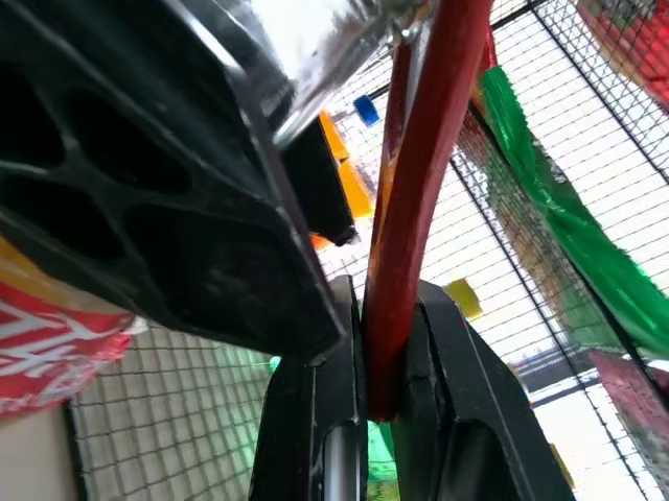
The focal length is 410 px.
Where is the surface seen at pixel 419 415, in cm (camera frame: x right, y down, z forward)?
(1.3, 2.4, 6.1)

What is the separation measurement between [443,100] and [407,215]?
0.053ft

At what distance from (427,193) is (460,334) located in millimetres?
26

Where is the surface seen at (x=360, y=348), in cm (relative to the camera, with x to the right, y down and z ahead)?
(0.5, 1.6, 6.6)

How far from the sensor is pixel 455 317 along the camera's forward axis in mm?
72

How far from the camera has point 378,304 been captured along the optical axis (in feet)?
0.216

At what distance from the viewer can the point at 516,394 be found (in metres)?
0.061

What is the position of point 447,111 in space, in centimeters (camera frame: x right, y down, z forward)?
(1.6, -1.8, 5.4)

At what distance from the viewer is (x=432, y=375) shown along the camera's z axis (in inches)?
2.53

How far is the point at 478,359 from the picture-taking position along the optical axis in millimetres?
65

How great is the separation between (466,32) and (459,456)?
59mm

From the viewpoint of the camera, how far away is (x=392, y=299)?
0.065m

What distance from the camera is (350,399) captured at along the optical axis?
0.058 meters

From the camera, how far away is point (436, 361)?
6.5 cm

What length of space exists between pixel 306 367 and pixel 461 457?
0.026 meters

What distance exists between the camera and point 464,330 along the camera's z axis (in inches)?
2.75

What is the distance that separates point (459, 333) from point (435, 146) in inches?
1.26
